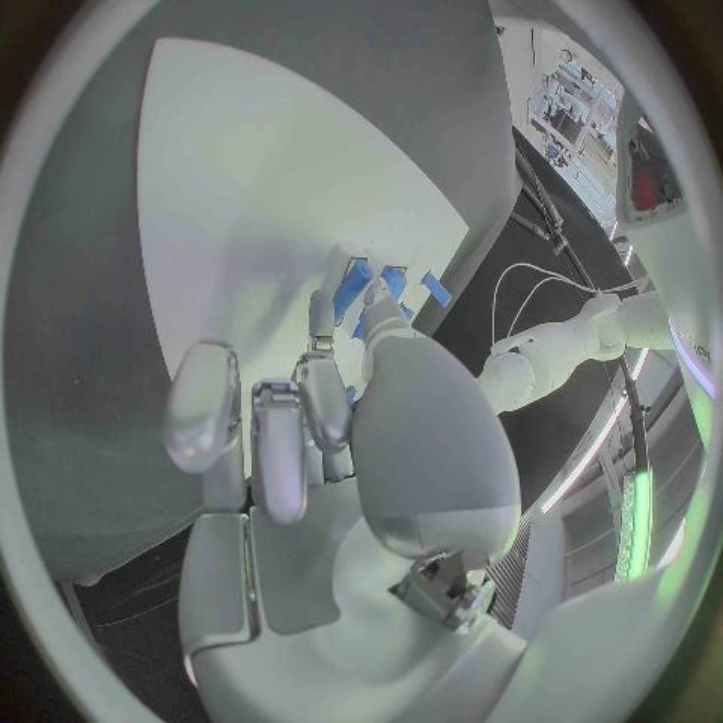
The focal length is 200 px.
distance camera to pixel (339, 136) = 7.7cm
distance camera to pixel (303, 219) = 9.7cm
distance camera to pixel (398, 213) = 14.6cm
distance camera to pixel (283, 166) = 7.2cm
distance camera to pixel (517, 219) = 48.4cm
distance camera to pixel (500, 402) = 30.4cm
